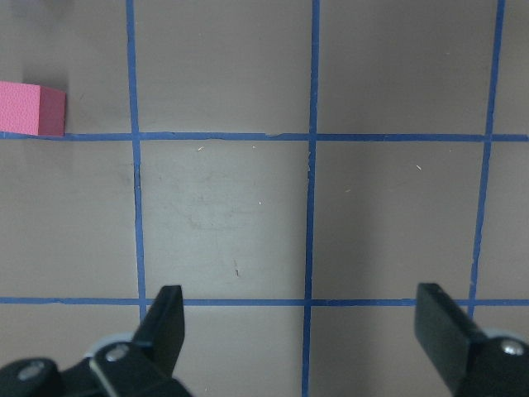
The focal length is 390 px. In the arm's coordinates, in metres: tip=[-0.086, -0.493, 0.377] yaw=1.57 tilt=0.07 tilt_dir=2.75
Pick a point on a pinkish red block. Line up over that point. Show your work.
Pinkish red block: pixel (31, 109)
Where the gripper would land: (278, 187)
Gap right in the image ≈ -0.294 m
Gap up in the image ≈ 0.105 m
Image right, in the arm's axes = (cos(yaw), sin(yaw)) = (cos(1.57), sin(1.57)) = (0.001, 1.000)
Image up, in the arm's axes = (-sin(yaw), cos(yaw)) = (-1.000, 0.001)
Move = gap right · image right + gap up · image up = -0.294 · (0.001, 1.000) + 0.105 · (-1.000, 0.001) = (-0.105, -0.294) m
New position = tip + move = (-0.086, -0.493) + (-0.105, -0.294) = (-0.191, -0.787) m
Length of the move = √((-0.105)² + (-0.294)²) = 0.312 m
Lined up before the move (within 0.02 m)? 0.312 ≥ 0.02, so no
